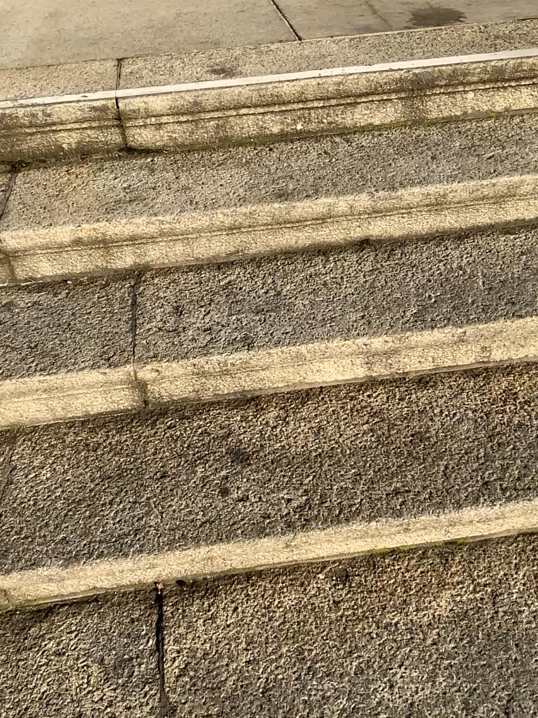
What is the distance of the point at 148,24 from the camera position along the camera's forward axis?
218 centimetres

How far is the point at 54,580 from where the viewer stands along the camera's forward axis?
111 cm

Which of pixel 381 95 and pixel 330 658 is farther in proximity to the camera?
pixel 381 95

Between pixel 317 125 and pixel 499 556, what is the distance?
1034 mm

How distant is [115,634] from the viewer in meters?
1.17

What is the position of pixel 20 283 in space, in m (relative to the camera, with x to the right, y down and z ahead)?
(-0.53, -0.16, 1.52)

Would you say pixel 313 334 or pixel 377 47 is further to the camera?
pixel 377 47

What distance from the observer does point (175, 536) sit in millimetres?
1144

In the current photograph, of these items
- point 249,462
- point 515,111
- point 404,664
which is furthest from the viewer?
point 515,111

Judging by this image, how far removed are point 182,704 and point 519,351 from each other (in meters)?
0.89

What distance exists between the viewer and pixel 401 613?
117cm

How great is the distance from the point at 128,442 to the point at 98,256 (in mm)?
413

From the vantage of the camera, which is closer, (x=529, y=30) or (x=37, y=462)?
(x=37, y=462)

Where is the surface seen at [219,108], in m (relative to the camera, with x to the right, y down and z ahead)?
(-0.11, -0.58, 1.64)

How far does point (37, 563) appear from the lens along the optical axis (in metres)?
1.11

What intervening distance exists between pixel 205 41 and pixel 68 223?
84 cm

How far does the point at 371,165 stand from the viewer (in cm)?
159

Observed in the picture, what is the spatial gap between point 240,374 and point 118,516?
0.34 metres

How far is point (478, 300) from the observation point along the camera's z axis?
54.8 inches

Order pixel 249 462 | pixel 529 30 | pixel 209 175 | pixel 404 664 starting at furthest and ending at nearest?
pixel 529 30 > pixel 209 175 > pixel 249 462 > pixel 404 664

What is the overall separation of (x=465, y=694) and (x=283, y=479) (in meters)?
0.42

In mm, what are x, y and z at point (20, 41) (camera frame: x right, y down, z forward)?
(-734, -940, 2090)

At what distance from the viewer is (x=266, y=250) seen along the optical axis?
1.53m
